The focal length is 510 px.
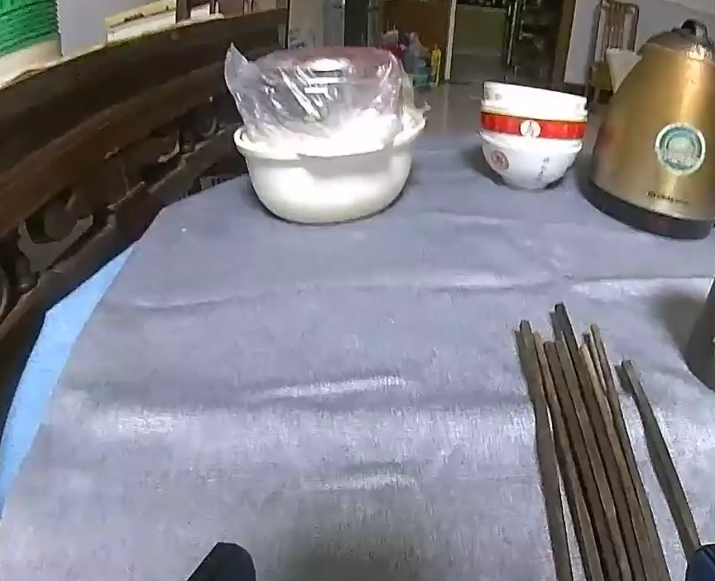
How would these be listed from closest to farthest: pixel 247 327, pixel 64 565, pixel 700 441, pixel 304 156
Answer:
pixel 64 565 → pixel 700 441 → pixel 247 327 → pixel 304 156

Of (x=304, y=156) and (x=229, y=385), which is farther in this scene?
(x=304, y=156)

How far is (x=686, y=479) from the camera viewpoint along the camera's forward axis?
21.7 centimetres

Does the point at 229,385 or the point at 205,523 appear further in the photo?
the point at 229,385

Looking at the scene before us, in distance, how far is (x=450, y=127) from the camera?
2.990 meters

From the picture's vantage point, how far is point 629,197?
460 mm

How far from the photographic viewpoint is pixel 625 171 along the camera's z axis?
458 mm

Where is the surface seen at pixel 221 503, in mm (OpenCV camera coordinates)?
(-72, 101, 233)

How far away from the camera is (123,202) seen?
50.8 cm

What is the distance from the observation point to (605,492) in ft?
0.695

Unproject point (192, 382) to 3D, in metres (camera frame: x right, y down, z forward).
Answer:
(-0.105, 0.053, 0.306)

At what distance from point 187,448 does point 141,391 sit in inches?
2.53

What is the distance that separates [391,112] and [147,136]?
0.291 m

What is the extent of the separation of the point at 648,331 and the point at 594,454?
143 mm

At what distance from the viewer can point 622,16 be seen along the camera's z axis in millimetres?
3577

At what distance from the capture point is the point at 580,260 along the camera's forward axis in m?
0.410

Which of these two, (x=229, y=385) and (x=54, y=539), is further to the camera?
(x=229, y=385)

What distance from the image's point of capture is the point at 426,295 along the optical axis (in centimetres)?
37.2

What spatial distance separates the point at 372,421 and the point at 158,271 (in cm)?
25.9

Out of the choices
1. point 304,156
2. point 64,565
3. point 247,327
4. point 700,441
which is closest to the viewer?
point 64,565

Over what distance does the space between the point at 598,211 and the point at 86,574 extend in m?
0.546

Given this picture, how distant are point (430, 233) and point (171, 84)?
37.8 centimetres

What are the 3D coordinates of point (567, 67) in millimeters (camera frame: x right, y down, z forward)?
(1739, -2119, 4039)
